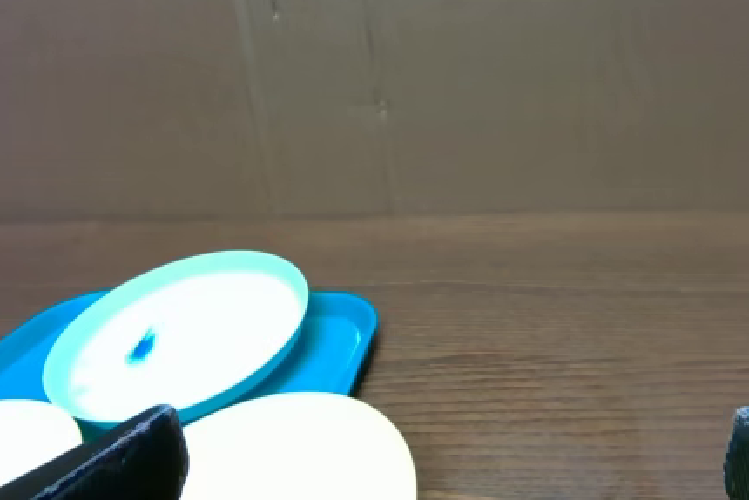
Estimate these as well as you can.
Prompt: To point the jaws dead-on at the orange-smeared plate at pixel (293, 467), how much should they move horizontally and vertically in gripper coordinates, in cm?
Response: 9.0 cm left, 18.0 cm down.

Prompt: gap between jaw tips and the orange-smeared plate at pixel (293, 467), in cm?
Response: 25.6 cm.

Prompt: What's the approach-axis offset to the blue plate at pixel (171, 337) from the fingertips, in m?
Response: 0.296 m.

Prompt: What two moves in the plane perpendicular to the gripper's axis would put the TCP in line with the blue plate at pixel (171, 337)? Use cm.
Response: 22.5 cm left, 19.1 cm down.

